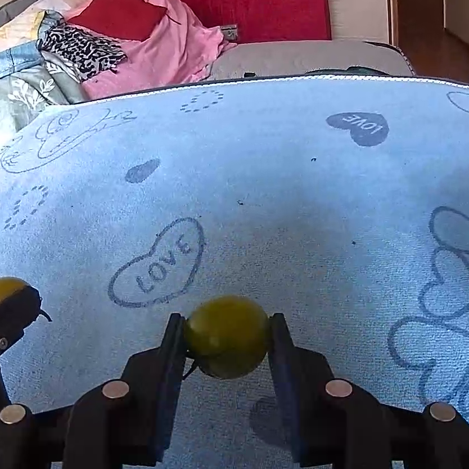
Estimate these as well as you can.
[request] Okay, the green fruit at x=226, y=335 versus the blue cloth at x=326, y=201: which one's closer to the camera?
[reply] the green fruit
[request] Tell me the distance between the blue cloth at x=326, y=201 and the green fruit at x=226, y=335. Use metres.
[reply] 0.162 metres
[request] How wide is the green fruit at x=226, y=335, so I know how far to open the claw? Use metres.
[reply] 0.028 metres
